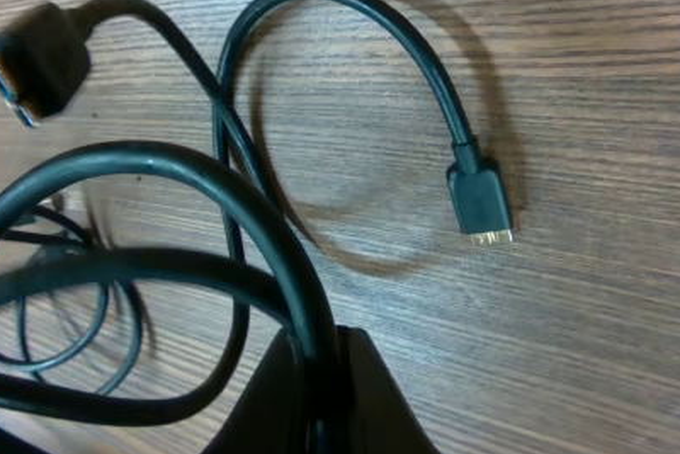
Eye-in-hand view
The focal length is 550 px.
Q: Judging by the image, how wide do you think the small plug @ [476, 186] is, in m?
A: ~0.015 m
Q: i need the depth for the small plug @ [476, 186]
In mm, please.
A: ~157 mm
